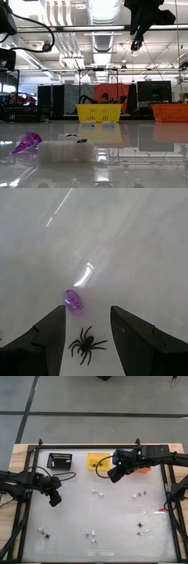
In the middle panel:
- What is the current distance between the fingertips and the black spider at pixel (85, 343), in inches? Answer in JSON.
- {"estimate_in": 2.2}
